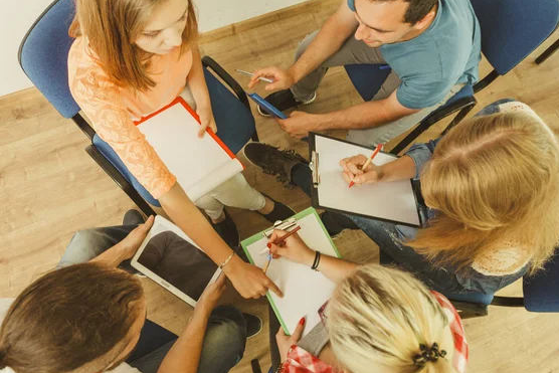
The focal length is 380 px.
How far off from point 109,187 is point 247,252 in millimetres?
1108

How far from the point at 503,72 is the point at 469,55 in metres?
0.26

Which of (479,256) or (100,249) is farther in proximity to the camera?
(100,249)

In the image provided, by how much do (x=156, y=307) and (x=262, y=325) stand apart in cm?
52

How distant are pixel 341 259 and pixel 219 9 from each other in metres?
1.61

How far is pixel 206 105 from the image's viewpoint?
4.88 feet

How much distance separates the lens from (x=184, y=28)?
4.10ft

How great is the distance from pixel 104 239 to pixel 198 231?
0.40 meters

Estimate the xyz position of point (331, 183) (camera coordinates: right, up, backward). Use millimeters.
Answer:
(188, 11, -1381)

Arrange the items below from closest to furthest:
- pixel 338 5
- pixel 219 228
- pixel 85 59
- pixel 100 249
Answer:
pixel 85 59 < pixel 100 249 < pixel 219 228 < pixel 338 5

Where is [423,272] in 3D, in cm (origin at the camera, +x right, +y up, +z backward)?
(52, -31, -137)

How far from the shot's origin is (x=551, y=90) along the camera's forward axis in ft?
7.39

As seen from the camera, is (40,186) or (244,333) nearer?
(244,333)

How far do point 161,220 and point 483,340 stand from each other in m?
1.61

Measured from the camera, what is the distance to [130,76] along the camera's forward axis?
1201 millimetres

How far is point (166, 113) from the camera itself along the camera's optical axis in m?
1.48

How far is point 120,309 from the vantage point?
0.95 meters

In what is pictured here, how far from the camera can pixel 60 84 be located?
1.32 meters

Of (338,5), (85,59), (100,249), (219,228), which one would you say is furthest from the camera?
(338,5)

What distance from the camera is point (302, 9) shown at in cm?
236

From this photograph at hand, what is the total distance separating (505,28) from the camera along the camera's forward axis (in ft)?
4.81

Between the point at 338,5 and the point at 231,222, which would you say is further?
the point at 338,5

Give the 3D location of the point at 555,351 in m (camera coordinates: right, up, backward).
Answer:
(1.32, -0.79, -1.82)
